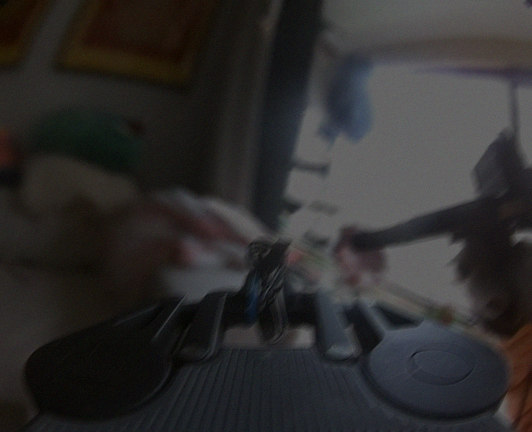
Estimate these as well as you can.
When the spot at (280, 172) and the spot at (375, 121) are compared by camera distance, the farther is the spot at (375, 121).
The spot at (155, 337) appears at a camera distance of 6 cm.
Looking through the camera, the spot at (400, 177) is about 221 cm away.
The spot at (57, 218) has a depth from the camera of 64 cm.
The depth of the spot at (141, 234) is 58 cm.
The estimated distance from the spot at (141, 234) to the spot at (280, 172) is 64 cm.
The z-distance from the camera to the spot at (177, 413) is 4 cm.
